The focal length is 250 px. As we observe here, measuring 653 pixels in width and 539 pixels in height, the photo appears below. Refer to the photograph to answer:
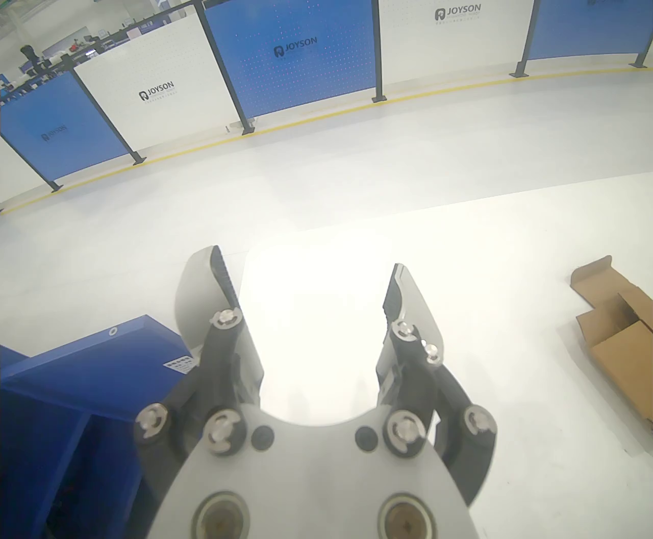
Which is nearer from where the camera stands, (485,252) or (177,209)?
(485,252)

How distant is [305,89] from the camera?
2540 millimetres

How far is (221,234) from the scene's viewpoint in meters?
1.715

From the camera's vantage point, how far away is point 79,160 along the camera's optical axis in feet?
9.462

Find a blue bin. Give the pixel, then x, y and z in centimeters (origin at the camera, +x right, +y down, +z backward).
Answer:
(67, 388), at (-40.2, 19.0, -36.1)

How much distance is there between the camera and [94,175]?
307.1 centimetres

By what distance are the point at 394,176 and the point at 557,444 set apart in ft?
5.647

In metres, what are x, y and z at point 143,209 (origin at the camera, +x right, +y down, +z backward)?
(-1.613, -0.556, -2.209)

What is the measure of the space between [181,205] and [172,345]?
6.820ft

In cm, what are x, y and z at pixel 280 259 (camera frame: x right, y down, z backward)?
(-6.9, -1.9, -46.0)

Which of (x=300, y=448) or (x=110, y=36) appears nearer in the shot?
(x=300, y=448)

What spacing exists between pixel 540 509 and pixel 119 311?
6.204 feet

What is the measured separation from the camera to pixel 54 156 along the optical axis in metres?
2.790

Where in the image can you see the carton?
(620, 326)

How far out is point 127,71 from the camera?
2.253 meters

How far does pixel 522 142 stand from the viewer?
5.351ft

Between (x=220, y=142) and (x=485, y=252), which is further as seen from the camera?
(x=220, y=142)

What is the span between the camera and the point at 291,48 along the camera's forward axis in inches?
88.30

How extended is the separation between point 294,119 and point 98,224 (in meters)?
2.278
